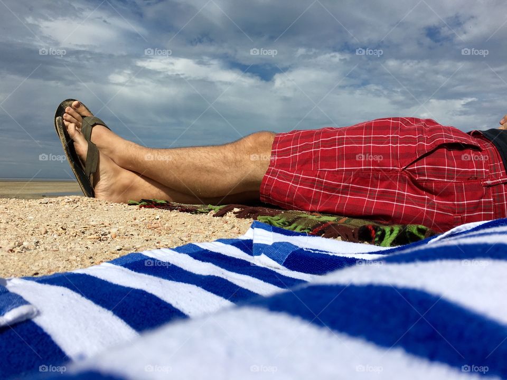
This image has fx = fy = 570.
depth difference (point (136,153) farther than point (496,204)) - 28cm
farther of point (379,150) and the flip flop at (71,152) - the flip flop at (71,152)
point (136,153) → the flip flop at (71,152) length - 22cm
spatial distance point (325,323) to point (496,204) - 74cm
point (325,323) camera range - 55cm
